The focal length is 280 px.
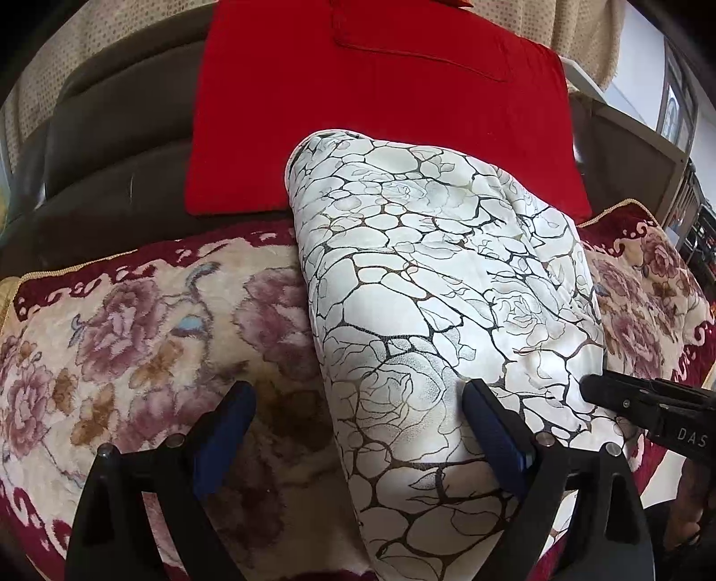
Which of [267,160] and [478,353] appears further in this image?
[267,160]

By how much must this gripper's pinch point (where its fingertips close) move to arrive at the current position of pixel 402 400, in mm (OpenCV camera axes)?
(18, 2, -27)

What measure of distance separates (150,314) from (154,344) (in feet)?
0.132

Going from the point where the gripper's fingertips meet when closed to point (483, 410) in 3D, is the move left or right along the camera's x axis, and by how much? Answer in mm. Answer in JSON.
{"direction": "right", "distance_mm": 47}

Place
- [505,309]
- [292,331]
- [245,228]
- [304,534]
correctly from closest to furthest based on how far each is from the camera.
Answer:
[304,534], [505,309], [292,331], [245,228]

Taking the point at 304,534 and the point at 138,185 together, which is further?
the point at 138,185

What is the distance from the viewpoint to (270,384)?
164mm

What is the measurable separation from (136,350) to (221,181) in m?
0.292

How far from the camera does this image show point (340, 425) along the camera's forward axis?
0.114 meters

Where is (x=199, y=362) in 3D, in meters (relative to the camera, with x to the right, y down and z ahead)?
(-0.111, 0.039, 0.169)

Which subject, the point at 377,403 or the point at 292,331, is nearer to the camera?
the point at 377,403

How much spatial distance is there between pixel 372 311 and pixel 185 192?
40.7 cm

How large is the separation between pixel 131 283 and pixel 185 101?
13.35 inches

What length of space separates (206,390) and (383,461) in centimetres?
12.5

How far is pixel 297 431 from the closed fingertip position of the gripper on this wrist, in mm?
52

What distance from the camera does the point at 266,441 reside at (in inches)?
5.41

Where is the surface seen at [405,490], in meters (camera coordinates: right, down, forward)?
(0.018, 0.069, 0.086)

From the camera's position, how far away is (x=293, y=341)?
0.628 feet

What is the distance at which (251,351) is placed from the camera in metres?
0.180

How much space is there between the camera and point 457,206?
7.64 inches

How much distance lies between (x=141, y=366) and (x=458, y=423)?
22.0 cm

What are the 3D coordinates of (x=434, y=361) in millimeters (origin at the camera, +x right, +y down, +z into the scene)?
(33, 23, 113)

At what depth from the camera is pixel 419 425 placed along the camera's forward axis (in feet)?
0.322

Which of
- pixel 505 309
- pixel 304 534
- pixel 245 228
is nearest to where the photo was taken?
pixel 304 534

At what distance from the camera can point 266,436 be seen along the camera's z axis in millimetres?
139

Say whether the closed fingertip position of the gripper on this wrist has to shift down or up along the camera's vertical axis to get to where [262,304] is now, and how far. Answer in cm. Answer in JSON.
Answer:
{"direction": "up", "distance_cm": 3.8}

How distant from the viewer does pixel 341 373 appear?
12.2 centimetres
